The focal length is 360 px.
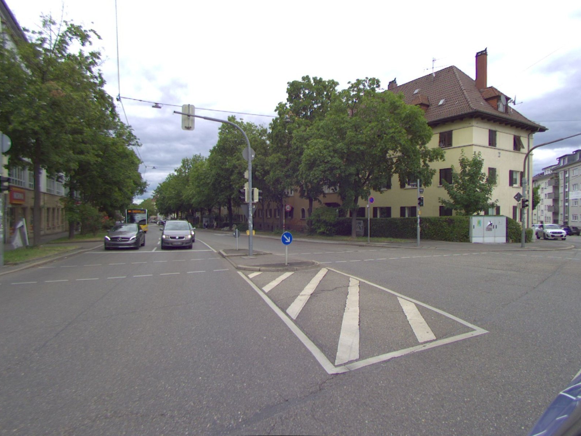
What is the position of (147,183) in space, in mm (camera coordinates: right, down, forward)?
(-29295, -6752, 73256)

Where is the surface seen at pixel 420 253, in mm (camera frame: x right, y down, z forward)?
(5859, 1559, 16472)

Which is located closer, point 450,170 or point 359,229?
point 450,170

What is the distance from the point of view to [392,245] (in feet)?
72.5

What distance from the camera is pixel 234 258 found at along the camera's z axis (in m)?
14.2

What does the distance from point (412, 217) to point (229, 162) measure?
83.7 feet

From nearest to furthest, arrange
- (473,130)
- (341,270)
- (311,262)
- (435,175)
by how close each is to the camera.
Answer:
(341,270) → (311,262) → (473,130) → (435,175)

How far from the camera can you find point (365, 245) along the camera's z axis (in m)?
22.4

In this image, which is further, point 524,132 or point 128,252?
point 524,132

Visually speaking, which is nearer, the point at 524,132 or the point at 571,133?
the point at 571,133

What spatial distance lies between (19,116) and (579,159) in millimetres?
83805

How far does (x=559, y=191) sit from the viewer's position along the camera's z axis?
3031 inches

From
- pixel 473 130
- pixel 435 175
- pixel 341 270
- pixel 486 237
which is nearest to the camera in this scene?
pixel 341 270

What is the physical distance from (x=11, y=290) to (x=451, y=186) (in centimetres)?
2481

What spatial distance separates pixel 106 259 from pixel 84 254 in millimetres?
3181

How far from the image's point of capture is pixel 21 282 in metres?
8.81

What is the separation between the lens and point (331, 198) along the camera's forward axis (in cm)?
4026

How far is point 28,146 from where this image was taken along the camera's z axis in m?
16.7

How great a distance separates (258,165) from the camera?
120 ft

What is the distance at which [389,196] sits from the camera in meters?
34.2

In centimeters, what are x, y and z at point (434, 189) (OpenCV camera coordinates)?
(1190, -229, 3014)

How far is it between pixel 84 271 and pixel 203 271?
3.68 meters

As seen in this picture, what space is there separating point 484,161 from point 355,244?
1290 centimetres
